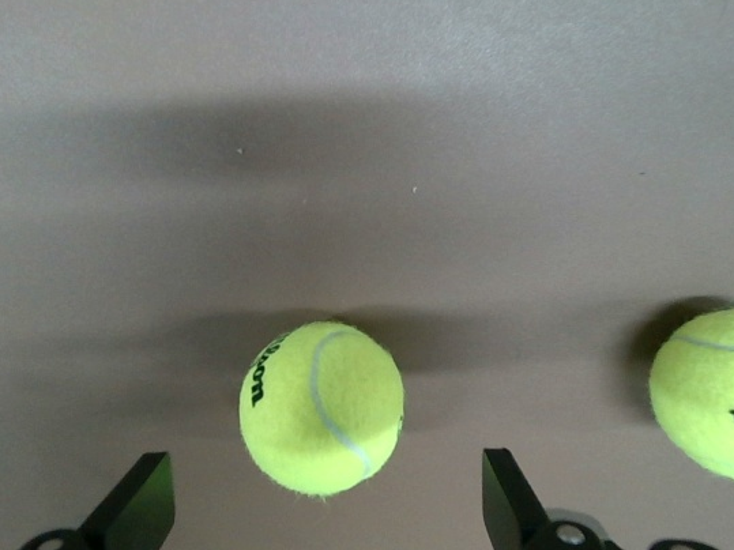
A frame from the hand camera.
In camera coordinates, the spot at pixel column 70, row 228 has a depth of 23 centimeters.
In camera coordinates, the spot at pixel column 681, row 454 has a depth of 26 centimeters.
The distance between the camera and the spot at pixel column 714, row 441 comes out to 20 centimeters.
The spot at pixel column 72, row 230 has a depth from the camera of 23 centimeters.
The actual distance between the spot at pixel column 681, row 454 and the spot at pixel column 620, row 218 is close to 13 centimeters.
As the crow flies, the spot at pixel column 714, row 441 to the spot at pixel column 70, row 228 is 27 centimeters.
A string stretched from the spot at pixel column 82, row 98 to the spot at pixel column 72, row 230 would measure 6 centimeters.
